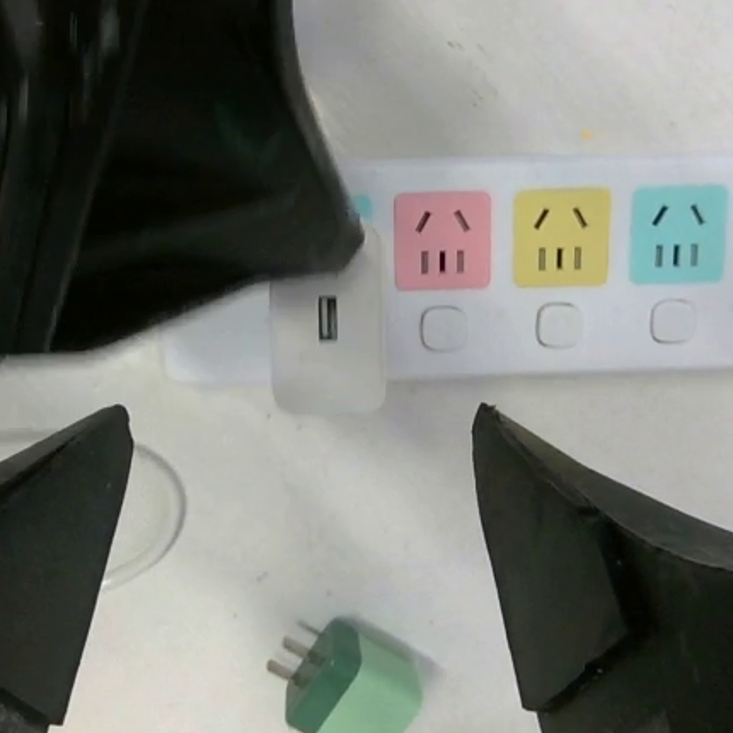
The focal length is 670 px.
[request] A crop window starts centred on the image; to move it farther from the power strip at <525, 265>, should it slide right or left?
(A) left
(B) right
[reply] A
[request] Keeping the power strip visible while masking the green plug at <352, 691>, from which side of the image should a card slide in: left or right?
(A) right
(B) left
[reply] B
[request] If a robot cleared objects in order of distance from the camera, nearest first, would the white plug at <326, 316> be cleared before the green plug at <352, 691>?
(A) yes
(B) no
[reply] A
